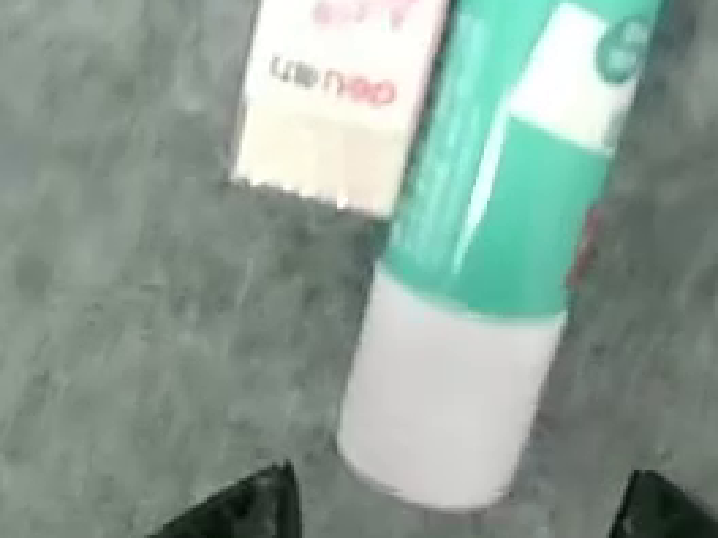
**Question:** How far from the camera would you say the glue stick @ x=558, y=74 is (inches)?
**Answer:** ~5 inches.

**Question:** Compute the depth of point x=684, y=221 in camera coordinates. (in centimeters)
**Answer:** ~14 centimeters.

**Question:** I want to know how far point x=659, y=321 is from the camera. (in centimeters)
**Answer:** ~14 centimeters.

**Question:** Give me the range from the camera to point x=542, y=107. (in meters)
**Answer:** ~0.12 meters.

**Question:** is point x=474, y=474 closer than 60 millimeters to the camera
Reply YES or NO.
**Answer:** NO.

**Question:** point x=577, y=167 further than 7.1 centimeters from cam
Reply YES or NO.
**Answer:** YES.

